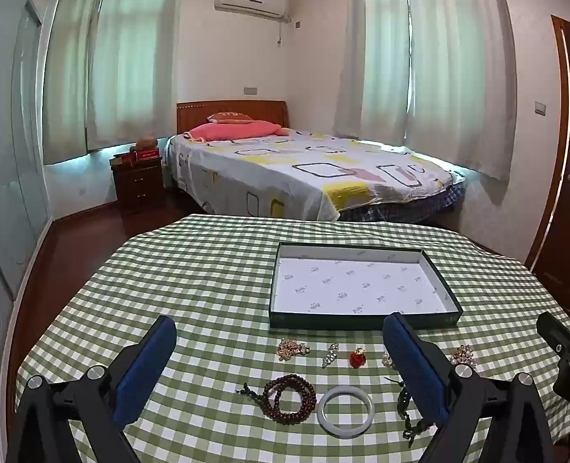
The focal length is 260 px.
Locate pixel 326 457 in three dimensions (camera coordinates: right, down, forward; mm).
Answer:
(46, 238, 190)

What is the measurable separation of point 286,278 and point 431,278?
0.307m

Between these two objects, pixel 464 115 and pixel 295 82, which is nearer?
pixel 464 115

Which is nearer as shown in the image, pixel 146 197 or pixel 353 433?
pixel 353 433

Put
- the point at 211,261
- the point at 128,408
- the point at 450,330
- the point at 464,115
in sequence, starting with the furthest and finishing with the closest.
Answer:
1. the point at 464,115
2. the point at 211,261
3. the point at 450,330
4. the point at 128,408

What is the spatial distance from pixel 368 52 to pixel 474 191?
1.445 meters

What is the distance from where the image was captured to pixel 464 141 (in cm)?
140.7

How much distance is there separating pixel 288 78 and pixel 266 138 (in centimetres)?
121.2

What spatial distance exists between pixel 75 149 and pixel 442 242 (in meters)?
2.635

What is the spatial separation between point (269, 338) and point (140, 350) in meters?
0.300

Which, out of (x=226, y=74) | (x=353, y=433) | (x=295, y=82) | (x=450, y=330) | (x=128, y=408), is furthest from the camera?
(x=295, y=82)

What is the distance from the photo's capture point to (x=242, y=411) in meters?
0.242

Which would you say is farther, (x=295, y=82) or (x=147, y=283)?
(x=295, y=82)

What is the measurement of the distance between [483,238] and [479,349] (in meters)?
1.701

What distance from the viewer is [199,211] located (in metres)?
2.071

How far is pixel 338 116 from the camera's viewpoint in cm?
230.3

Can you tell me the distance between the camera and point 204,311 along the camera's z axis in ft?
1.295

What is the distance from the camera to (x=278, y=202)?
3.217ft

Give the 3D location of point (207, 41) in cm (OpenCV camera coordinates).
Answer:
(-80.8, -206.3, 210.9)

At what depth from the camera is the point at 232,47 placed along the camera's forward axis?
229.5 centimetres

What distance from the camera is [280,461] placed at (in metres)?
0.186

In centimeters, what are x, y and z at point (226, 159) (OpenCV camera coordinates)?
(-30.8, -38.4, 129.7)

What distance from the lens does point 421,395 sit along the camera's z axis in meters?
0.069
